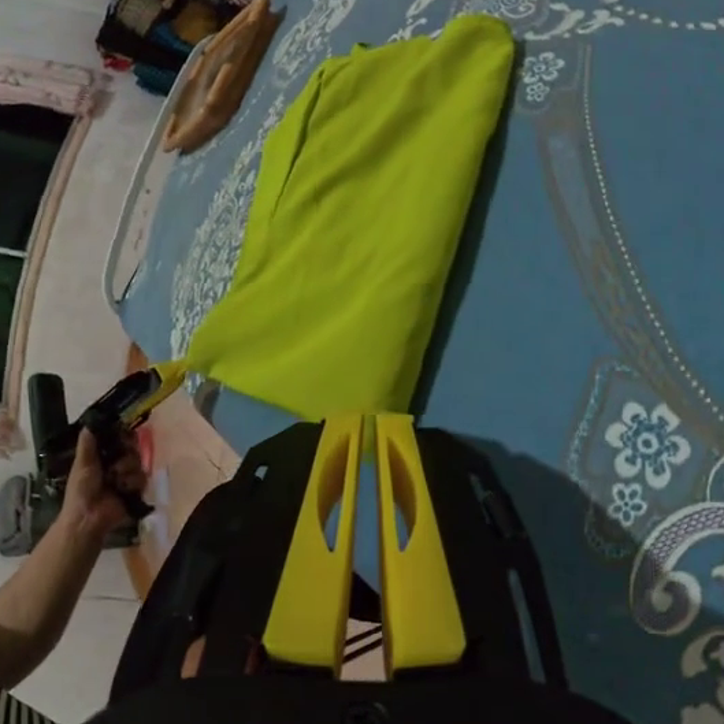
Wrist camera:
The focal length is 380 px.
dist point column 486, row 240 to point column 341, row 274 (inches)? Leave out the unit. 5.6
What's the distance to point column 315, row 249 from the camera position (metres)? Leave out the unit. 0.405
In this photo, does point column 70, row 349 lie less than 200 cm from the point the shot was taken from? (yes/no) No
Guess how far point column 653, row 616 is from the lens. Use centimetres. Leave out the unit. 14.7
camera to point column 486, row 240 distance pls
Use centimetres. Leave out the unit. 29.2
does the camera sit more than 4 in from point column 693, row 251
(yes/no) Yes
